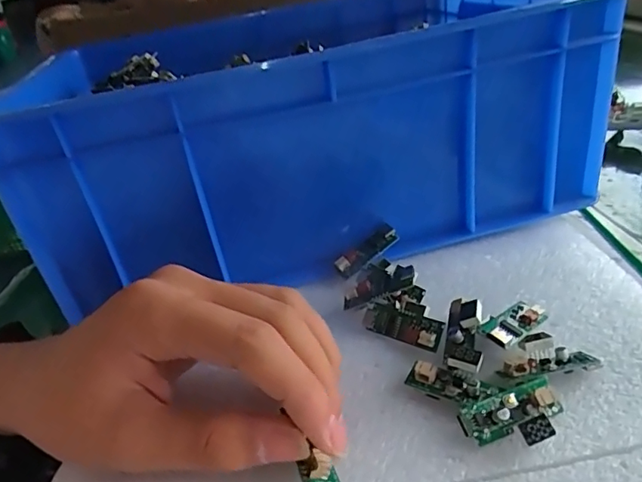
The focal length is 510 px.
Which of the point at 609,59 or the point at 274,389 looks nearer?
the point at 274,389

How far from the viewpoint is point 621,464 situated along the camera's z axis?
6.71 inches

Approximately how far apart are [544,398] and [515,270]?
99 mm

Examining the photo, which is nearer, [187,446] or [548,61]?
[187,446]

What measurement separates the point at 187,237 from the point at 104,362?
98 mm

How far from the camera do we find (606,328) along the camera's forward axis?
22.6 centimetres

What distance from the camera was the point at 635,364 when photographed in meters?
0.208

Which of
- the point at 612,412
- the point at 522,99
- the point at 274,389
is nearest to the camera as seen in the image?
the point at 274,389

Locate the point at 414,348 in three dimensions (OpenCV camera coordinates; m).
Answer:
(0.042, 0.048, 0.231)

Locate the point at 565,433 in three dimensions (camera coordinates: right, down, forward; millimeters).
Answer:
(87, 69, 183)

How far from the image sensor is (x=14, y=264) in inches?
81.23

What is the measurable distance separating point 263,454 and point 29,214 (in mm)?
166

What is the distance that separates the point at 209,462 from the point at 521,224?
0.225m

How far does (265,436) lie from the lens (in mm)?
170

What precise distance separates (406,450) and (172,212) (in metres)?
0.159

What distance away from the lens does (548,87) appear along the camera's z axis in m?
0.292

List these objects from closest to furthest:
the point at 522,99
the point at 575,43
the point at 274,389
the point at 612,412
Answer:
1. the point at 274,389
2. the point at 612,412
3. the point at 575,43
4. the point at 522,99

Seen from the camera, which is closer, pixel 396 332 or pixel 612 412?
pixel 612 412

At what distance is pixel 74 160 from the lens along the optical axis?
0.763 ft

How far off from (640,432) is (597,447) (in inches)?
0.67

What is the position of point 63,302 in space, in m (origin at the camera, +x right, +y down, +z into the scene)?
(-0.134, 0.032, 0.267)

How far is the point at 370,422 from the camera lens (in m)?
0.201

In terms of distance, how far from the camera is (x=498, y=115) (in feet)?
1.011
